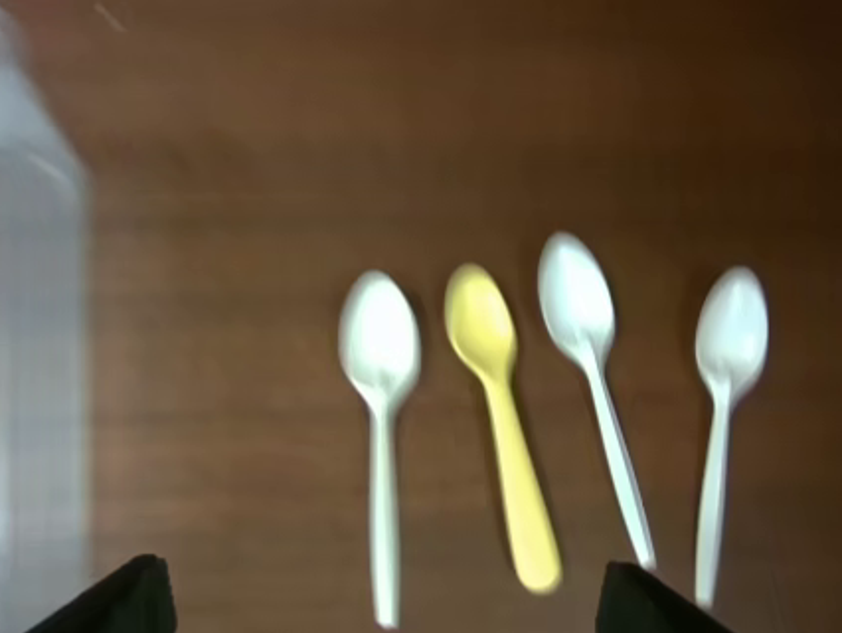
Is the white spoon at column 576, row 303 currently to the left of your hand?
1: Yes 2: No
2

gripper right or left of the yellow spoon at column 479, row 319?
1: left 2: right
1

